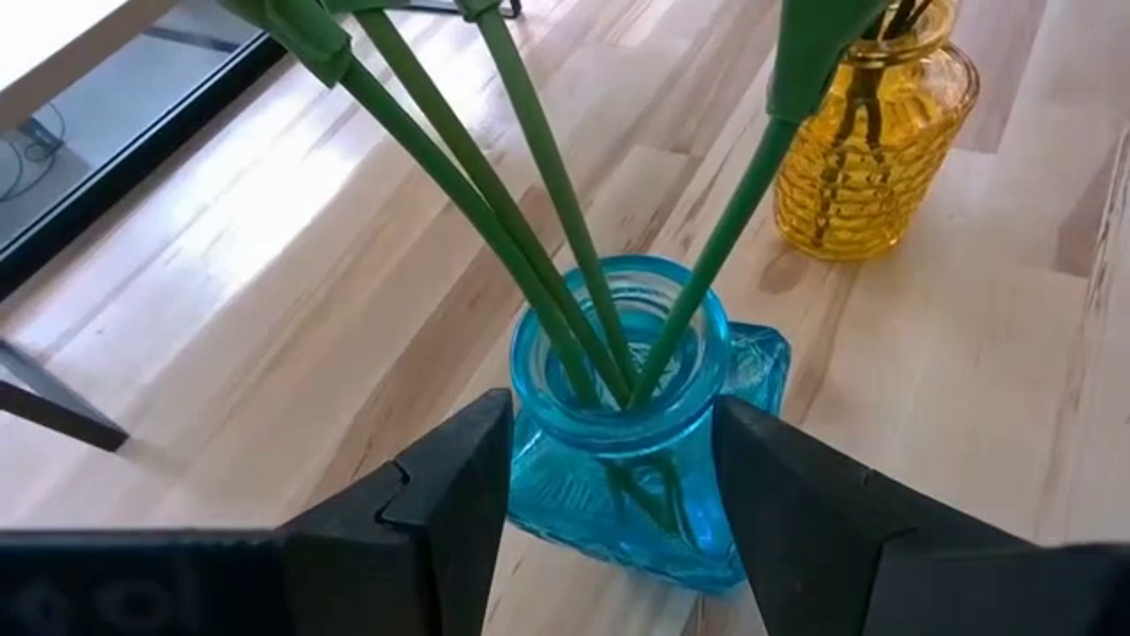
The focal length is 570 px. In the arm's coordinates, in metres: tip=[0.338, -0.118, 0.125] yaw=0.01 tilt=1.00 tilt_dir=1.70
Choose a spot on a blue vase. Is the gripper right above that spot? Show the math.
Blue vase: at (613, 486)
Spot straight below the gripper: (621, 421)
Error right in the picture ≈ -0.005 m
Error up in the picture ≈ -0.002 m
Picture right, in the arm's axes = (cos(yaw), sin(yaw)) = (cos(0.01), sin(0.01)) = (1.000, 0.010)
Picture up, in the arm's axes = (-sin(yaw), cos(yaw)) = (-0.010, 1.000)
Move = error right × picture right + error up × picture up = -0.005 × (1.000, 0.010) + (-0.002) × (-0.010, 1.000) = (-0.005, -0.002) m
New position = tip + move = (0.338, -0.118) + (-0.005, -0.002) = (0.333, -0.120) m
Distance to move = √((-0.005)² + (-0.002)²) = 0.005 m
Lined up (within 0.02 m)? 0.005 < 0.02, so yes
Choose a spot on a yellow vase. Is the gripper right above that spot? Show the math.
Yellow vase: at (869, 149)
Spot straight below the gripper: (621, 421)
Error right in the picture ≈ 0.094 m
Error up in the picture ≈ 0.127 m
Picture right, in the arm's axes = (cos(yaw), sin(yaw)) = (cos(0.01), sin(0.01)) = (1.000, 0.010)
Picture up, in the arm's axes = (-sin(yaw), cos(yaw)) = (-0.010, 1.000)
Move = error right × picture right + error up × picture up = 0.094 × (1.000, 0.010) + 0.127 × (-0.010, 1.000) = (0.093, 0.128) m
New position = tip + move = (0.338, -0.118) + (0.093, 0.128) = (0.431, 0.010) m
Distance to move = √(0.093² + 0.128²) = 0.158 m
Lined up (within 0.02 m)? 0.158 ≥ 0.02, so no
